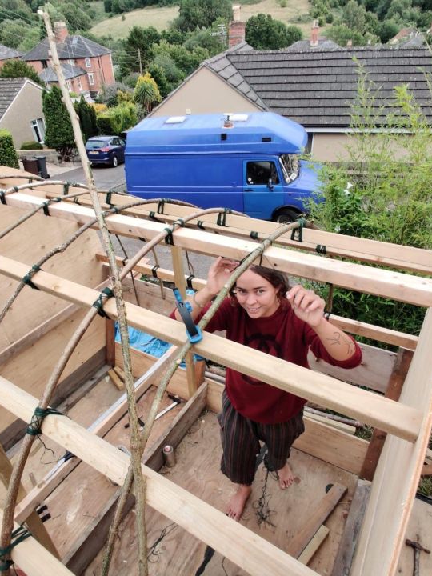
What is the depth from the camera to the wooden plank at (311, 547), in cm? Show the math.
Opposite edges: (326, 526), (301, 563)
Physical span parallel to the image plane ≈ 30.2 cm
Span in the image = √((326 − 301)² + (563 − 526)²) = 45 px
Focal length ≈ 370 px
Distance from the camera = focal length × physical span / span in the image = 370 × 30.2 / 45 = 248.3 cm
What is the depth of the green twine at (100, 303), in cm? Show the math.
Opposite edges: (107, 287), (98, 314)
Physical span parallel to the image plane ≈ 13.2 cm
Span in the image = √((107 − 98)² + (314 − 287)²) = 28 px
Distance from the camera = focal length × physical span / span in the image = 370 × 13.2 / 28 = 174.4 cm
